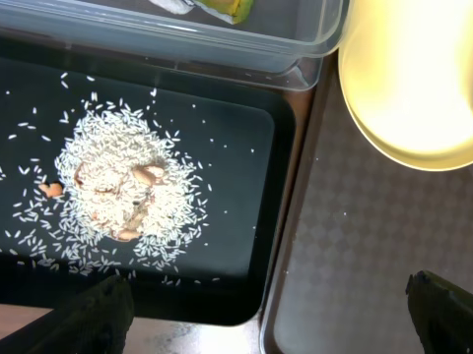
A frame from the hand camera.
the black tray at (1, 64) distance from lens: 25cm
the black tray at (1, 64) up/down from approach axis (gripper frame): Up 4cm
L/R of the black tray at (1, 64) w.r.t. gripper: Left
